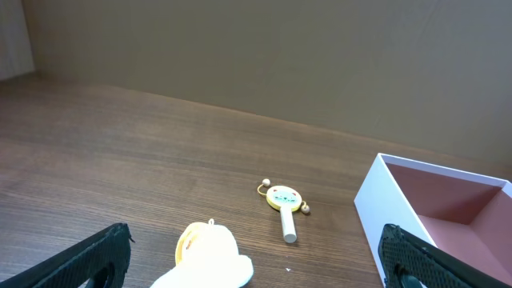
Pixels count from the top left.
What's the z-distance of the rattle from the camera (inches)? Roughly is fine. Answer: 14 inches.
Do I correct left or right to get aligned with the rattle? Answer: Right.
